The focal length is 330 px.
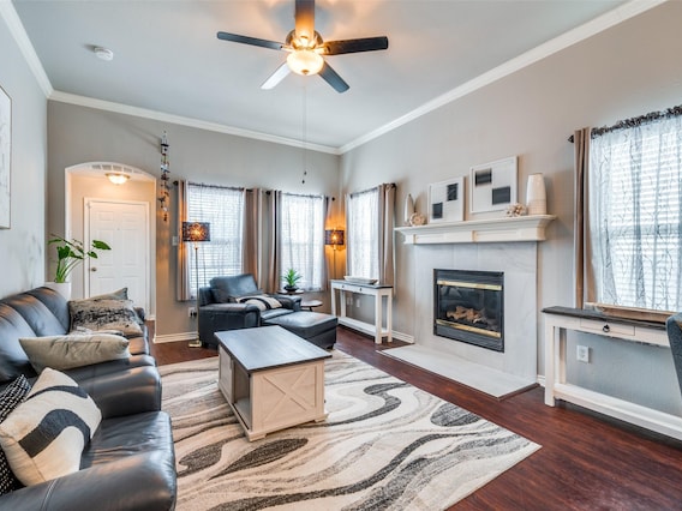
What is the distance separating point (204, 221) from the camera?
485 cm

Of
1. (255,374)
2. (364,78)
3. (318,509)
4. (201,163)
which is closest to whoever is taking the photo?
(318,509)

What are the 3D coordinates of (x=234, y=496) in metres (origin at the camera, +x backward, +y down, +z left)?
(-1.70, 1.23, 0.55)

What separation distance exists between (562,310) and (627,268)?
0.54 m

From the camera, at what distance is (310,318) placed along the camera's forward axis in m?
4.16

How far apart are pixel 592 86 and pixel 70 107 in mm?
5541

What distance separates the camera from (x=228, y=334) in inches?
120

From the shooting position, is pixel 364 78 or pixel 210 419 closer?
pixel 210 419

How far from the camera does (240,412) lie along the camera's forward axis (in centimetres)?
245

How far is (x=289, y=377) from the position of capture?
234 centimetres

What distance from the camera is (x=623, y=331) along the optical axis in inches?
92.2

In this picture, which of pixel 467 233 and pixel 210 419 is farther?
pixel 467 233

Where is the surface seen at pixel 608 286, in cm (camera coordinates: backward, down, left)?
(-269, 24, -210)

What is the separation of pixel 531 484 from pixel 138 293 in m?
6.53

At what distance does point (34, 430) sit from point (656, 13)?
13.9ft

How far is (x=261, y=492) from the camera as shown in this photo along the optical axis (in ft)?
5.69

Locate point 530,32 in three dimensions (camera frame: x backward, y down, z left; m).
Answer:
(-2.91, -1.92, -1.62)

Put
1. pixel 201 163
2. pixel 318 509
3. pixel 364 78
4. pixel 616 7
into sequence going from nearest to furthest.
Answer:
pixel 318 509
pixel 616 7
pixel 364 78
pixel 201 163

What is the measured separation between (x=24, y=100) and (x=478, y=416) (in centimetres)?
474

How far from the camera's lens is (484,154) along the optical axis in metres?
3.69

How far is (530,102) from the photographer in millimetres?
3268

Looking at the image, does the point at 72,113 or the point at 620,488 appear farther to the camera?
the point at 72,113

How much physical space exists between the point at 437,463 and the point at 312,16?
298cm
